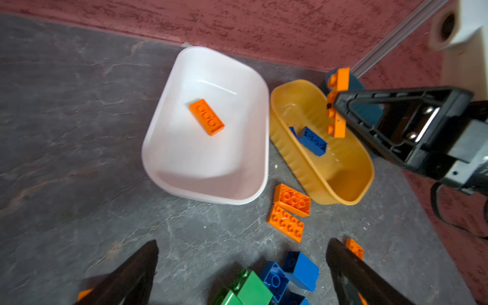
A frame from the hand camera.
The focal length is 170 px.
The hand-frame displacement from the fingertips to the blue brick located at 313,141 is 161 mm right, 63 mm down and 283 mm forward.
